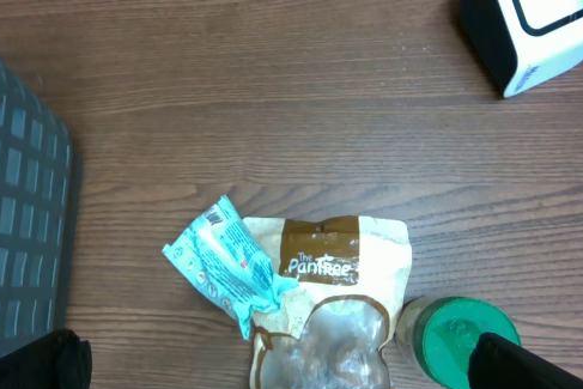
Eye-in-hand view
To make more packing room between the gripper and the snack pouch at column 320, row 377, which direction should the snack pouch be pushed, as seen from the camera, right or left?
right
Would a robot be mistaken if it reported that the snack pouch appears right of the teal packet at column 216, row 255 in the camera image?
no
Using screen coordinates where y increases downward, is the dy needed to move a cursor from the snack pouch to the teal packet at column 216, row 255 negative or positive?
negative
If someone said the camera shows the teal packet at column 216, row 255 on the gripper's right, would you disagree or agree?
disagree
